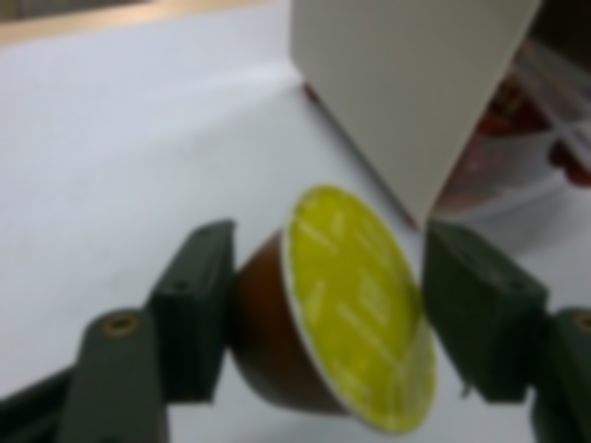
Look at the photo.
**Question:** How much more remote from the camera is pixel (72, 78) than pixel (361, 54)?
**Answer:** About 9.0 cm

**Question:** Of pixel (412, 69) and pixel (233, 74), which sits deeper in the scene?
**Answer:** Pixel (233, 74)

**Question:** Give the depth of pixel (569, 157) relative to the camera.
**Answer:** About 17.3 cm

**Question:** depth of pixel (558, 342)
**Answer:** About 6.3 cm

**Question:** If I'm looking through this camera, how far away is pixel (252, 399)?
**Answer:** About 16.5 cm

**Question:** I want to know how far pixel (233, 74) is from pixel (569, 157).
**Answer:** About 22.0 cm

